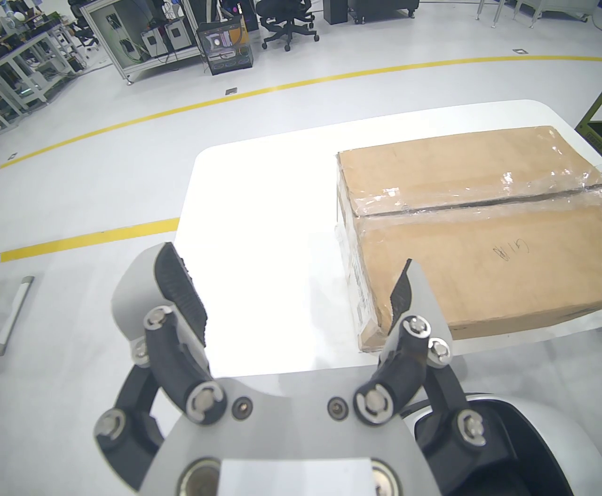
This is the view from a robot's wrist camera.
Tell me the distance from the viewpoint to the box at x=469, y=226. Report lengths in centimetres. Depth: 21.4 cm.
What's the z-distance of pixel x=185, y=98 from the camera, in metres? I'd estimate 2.241 m.
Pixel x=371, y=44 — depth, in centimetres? 242.9 cm.
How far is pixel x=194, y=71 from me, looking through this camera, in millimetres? Close to 2602 mm.
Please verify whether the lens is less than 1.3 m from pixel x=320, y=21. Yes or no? no
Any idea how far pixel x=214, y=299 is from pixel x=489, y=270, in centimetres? Best guess: 36.8 cm.
